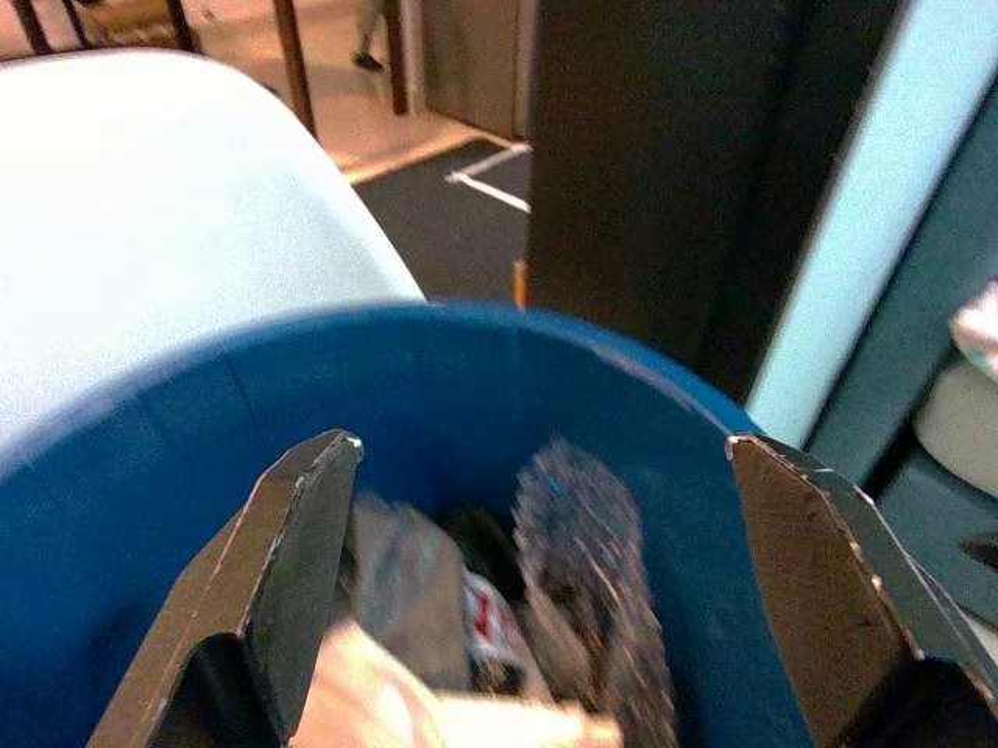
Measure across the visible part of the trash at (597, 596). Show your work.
Physical span ≈ 5.8 cm
Endpoints: (523, 611), (649, 586)
Span in the image = √((649 − 523)² + (611 − 586)²) = 128 px
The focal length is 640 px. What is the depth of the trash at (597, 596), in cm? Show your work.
Distance = focal length × physical span ÷ span in the image = 640 × 5.8 ÷ 128 = 29.0 cm
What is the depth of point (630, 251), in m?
0.42
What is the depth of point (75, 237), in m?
0.30
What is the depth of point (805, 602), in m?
0.08
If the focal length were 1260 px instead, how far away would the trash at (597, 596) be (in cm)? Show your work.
Distance = focal length × physical span ÷ span in the image = 1260 × 5.8 ÷ 128 = 57.1 cm
